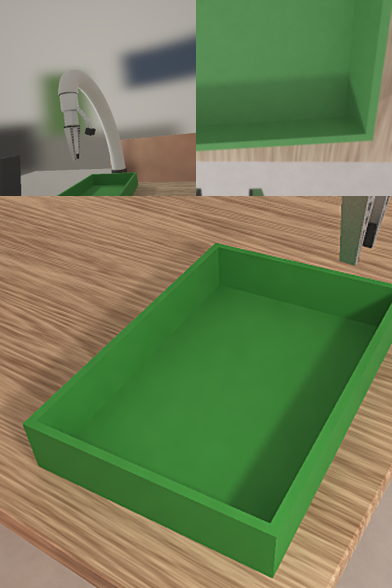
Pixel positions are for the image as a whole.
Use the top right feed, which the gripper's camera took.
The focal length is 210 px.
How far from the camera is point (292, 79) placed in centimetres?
23.2

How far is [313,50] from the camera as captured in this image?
0.749 ft

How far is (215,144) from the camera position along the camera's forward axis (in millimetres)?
185

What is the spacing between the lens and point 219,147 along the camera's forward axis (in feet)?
0.612

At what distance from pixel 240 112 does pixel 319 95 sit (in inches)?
3.51

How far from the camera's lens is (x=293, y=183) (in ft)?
3.821

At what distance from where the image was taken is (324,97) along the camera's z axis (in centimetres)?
24.4

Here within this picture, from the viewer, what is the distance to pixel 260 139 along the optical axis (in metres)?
0.193

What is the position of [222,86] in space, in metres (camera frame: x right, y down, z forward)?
(-0.077, -0.013, 0.219)

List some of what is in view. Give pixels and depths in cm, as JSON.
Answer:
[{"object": "bin", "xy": [208, 52], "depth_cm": 20.8}]

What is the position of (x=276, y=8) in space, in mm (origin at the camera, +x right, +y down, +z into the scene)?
(-19, -84, 211)

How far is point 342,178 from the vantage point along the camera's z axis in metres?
1.207
